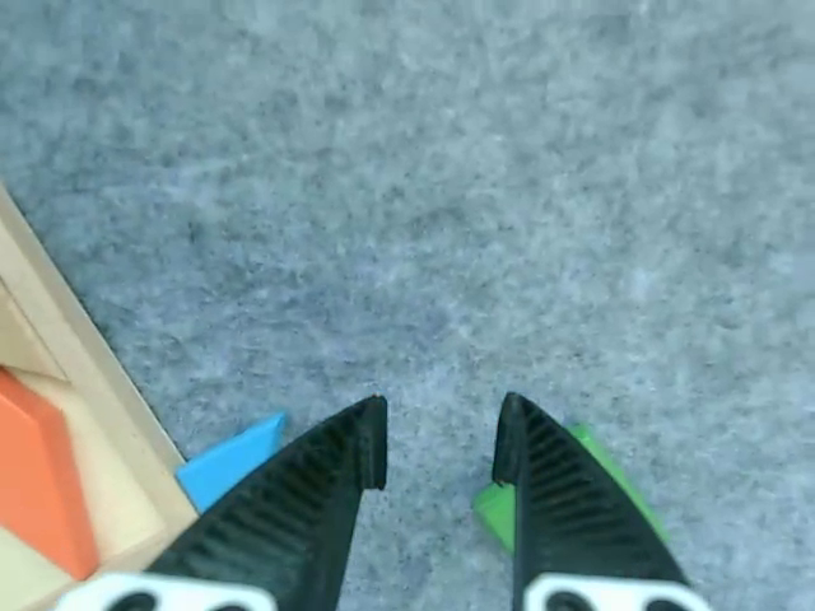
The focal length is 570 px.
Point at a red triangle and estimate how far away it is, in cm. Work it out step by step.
Pixel: (43, 509)
Opposite edges: (8, 371), (55, 563)
Apparent size = √((55 - 8)² + (563 - 371)²) = 198 px
True size ≈ 5.4 cm
Distance from the camera = focal length · true size / apparent size = 570 · 5.4 / 198 = 15.5 cm
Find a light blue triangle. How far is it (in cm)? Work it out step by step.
Pixel: (217, 470)
Opposite edges: (186, 492), (282, 431)
Apparent size = √((282 - 186)² + (492 - 431)²) = 114 px
True size ≈ 3.0 cm
Distance from the camera = focal length · true size / apparent size = 570 · 3.0 / 114 = 15.0 cm
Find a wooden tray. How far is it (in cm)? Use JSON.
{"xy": [52, 346], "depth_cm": 15.0}
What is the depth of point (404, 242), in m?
0.14
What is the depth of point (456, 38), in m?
0.14
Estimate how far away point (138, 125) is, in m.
0.15
